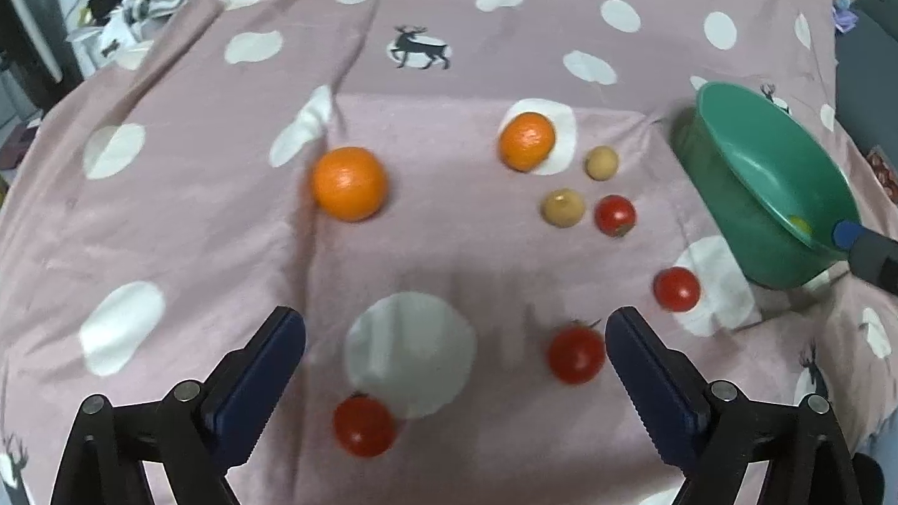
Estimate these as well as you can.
Q1. If a card slides sideways across the lens and the small yellow fruit at (562, 206) is still visible after the red fruit at (365, 426) is hidden, which side did the card come from, right or left?
A1. left

Q2. If a scanner moves across this frame left to right, which of the red fruit at (365, 426) or the small yellow fruit at (562, 206) gets scanned earlier?
A2. the red fruit

